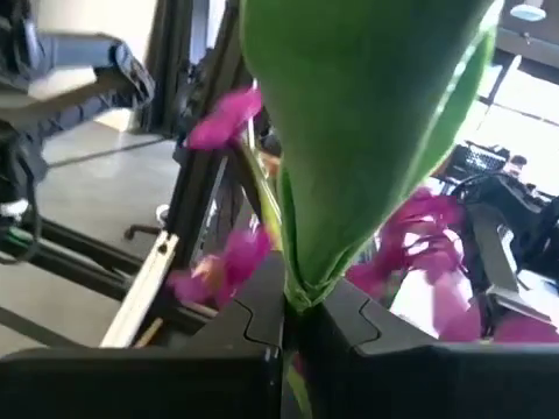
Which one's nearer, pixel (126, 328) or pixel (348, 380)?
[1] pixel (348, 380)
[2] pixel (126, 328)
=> 1
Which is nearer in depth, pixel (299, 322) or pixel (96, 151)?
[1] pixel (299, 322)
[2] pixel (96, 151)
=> 1
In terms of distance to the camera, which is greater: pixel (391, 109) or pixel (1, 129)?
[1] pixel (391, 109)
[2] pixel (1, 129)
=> 2
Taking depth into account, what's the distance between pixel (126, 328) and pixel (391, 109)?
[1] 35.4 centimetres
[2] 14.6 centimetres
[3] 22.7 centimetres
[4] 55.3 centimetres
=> 1
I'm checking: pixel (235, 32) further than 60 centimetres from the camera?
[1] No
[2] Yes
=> 1
